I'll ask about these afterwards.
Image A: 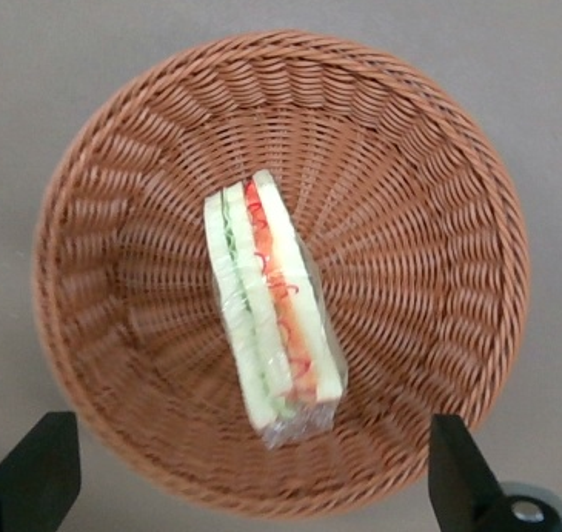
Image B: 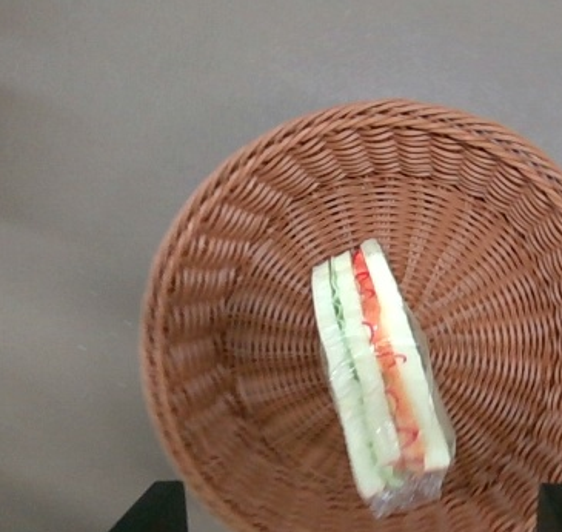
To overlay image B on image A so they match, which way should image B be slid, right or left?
left
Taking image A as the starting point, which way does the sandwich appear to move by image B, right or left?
right
